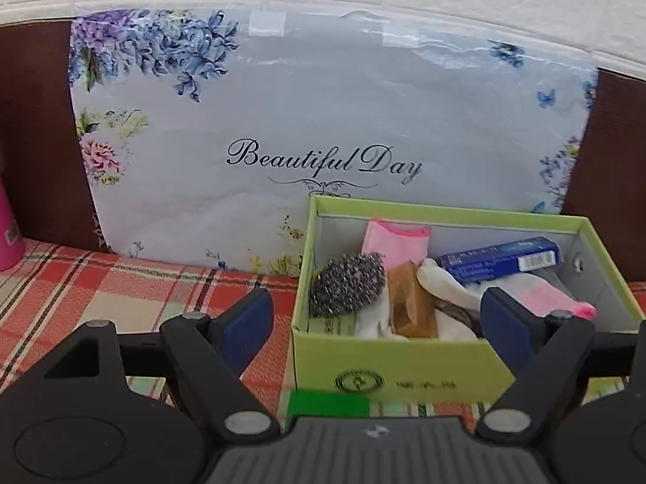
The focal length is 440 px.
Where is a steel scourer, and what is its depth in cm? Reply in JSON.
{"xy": [347, 282], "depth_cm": 32.9}
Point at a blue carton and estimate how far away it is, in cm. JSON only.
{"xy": [501, 258], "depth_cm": 38.3}
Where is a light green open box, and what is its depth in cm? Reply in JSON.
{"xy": [401, 364], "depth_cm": 28.4}
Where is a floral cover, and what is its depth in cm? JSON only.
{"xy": [324, 119], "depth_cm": 36.3}
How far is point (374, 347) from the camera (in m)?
0.272
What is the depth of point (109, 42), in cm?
31.5
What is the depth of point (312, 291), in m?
0.340
